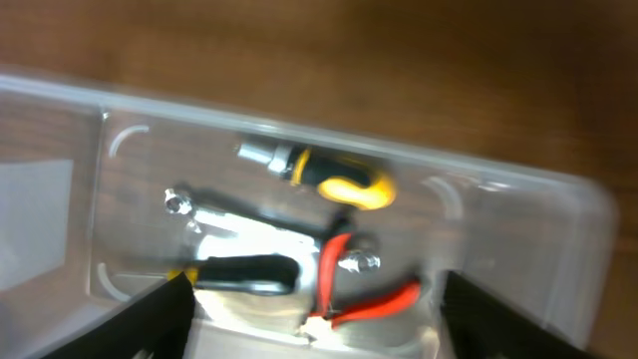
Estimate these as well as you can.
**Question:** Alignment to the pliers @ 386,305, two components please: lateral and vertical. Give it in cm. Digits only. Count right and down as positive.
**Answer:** (5.4, 12.5)

